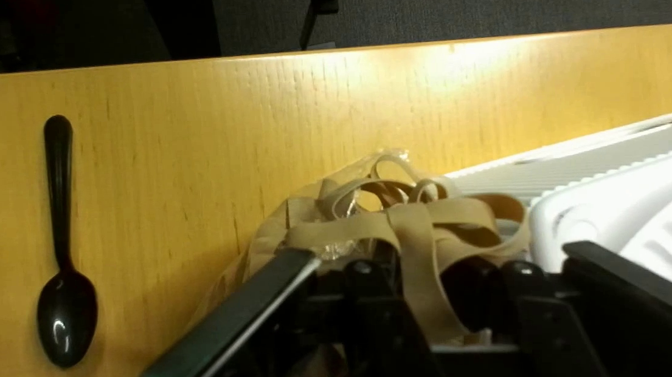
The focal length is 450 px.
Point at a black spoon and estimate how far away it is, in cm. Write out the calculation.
Pixel: (61, 241)
Endpoints: (67, 119), (67, 367)
Span in the image = 367 − 119 = 248 px
True span ≈ 16.1 cm
Depth = focal length × true span ÷ span in the image = 450 × 16.1 ÷ 248 = 29.2 cm
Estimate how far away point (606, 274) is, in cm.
11.9
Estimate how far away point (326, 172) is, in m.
0.33
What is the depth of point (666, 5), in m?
1.28
